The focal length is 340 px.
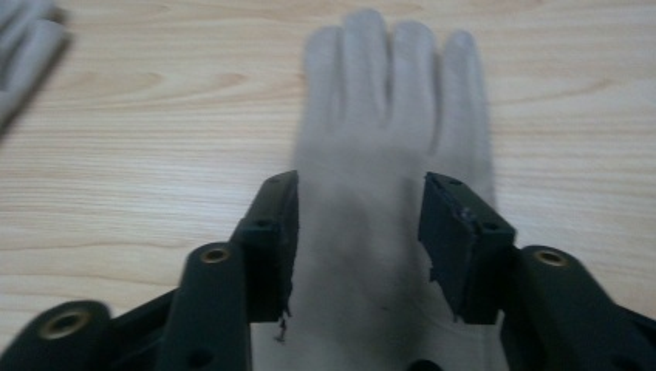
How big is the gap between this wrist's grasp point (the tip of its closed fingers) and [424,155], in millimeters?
33

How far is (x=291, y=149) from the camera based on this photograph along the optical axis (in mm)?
158

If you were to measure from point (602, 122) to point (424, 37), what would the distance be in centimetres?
8.9

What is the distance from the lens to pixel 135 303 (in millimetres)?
131

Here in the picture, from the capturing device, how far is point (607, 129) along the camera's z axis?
0.148 meters

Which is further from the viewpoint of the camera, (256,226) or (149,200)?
(149,200)

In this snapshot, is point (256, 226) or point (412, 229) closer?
point (256, 226)

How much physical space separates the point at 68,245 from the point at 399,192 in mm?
143

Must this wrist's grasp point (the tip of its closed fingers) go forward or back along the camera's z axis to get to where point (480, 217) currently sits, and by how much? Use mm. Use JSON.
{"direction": "back", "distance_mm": 39}

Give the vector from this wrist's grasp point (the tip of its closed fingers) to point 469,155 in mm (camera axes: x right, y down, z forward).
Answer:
(48, -21, 21)

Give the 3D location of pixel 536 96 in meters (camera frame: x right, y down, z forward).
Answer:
(0.100, -0.043, 0.159)

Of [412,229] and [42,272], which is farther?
[42,272]

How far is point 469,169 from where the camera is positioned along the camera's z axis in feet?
0.429

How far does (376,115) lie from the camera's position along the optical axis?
0.435 feet

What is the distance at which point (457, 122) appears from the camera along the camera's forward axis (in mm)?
131

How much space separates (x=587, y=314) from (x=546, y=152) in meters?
0.112

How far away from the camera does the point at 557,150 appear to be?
145 mm

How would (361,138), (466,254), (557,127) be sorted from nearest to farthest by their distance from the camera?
(466,254) < (361,138) < (557,127)

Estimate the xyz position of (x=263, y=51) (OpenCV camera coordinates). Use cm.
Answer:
(-3.6, -7.7, 19.1)

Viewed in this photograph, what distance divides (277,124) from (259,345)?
0.104 meters

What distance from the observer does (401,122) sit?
12.8cm

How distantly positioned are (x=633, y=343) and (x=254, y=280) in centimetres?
6.5

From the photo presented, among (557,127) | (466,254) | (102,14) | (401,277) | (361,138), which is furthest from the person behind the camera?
(102,14)

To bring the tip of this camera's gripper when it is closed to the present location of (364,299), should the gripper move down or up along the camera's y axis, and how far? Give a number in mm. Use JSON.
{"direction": "down", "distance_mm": 24}

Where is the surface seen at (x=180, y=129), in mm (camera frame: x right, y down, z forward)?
(-74, -29, 170)

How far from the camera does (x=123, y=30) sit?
0.214 meters
